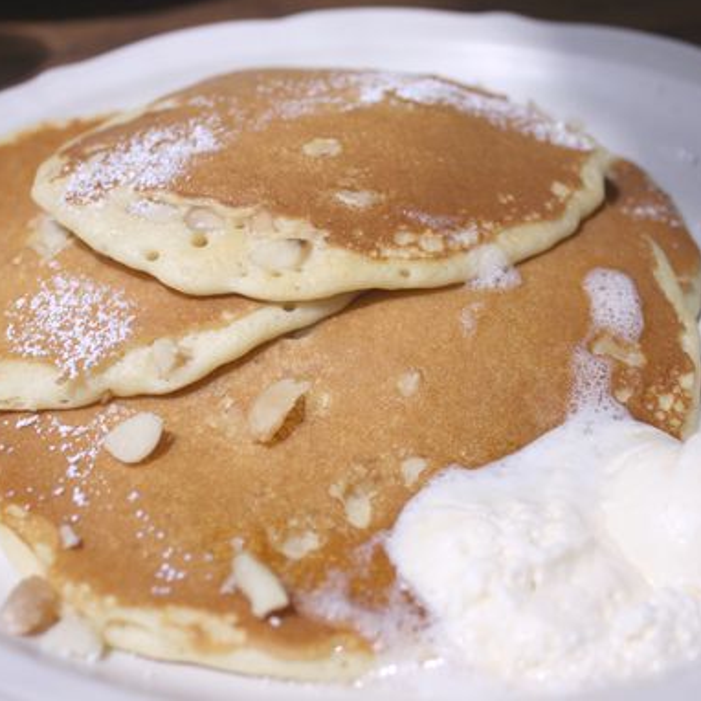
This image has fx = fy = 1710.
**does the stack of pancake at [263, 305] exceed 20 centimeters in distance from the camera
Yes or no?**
Yes.

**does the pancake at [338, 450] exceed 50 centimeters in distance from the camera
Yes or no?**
No.

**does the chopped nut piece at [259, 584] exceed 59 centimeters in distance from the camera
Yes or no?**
No.

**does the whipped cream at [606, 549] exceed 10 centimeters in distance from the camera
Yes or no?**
Yes.

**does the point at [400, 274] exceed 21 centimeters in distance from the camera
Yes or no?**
Yes.

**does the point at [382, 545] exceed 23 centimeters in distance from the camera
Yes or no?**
Yes.

